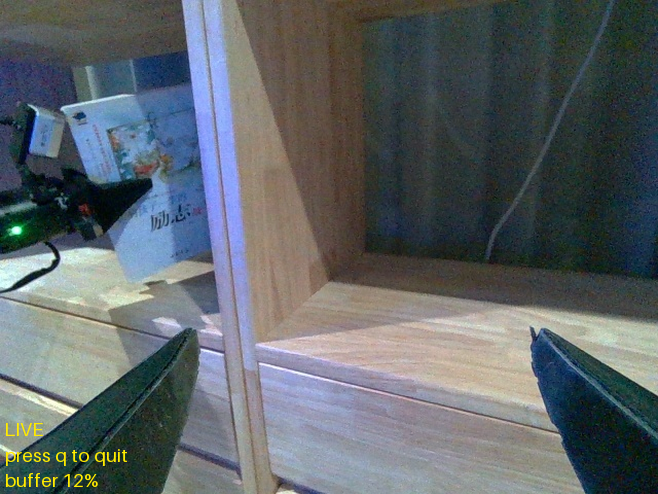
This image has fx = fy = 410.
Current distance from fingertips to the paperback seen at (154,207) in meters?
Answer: 0.441 meters
